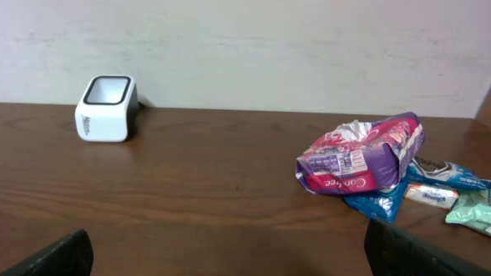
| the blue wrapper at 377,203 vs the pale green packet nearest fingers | the blue wrapper |
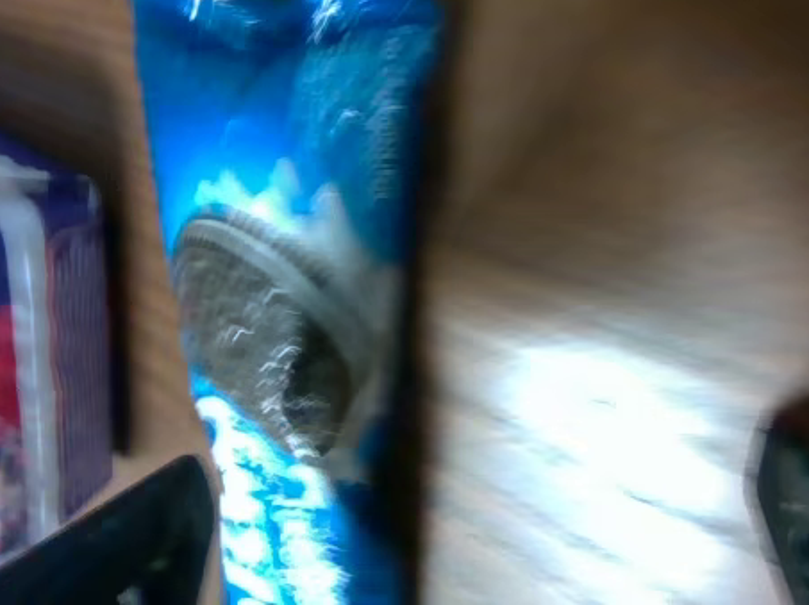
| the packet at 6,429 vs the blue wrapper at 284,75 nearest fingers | the blue wrapper |
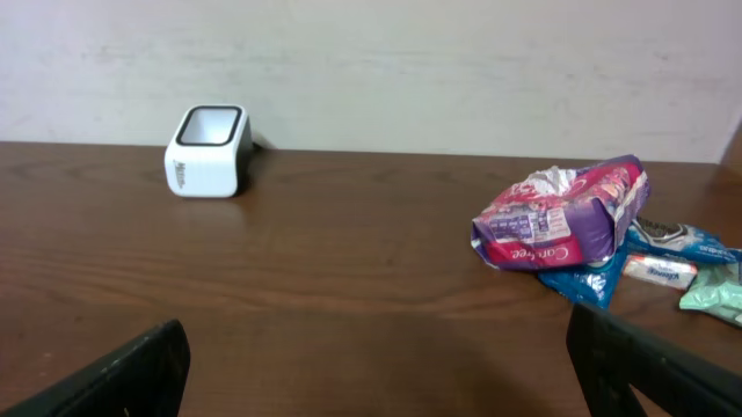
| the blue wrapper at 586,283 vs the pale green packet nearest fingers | the blue wrapper |
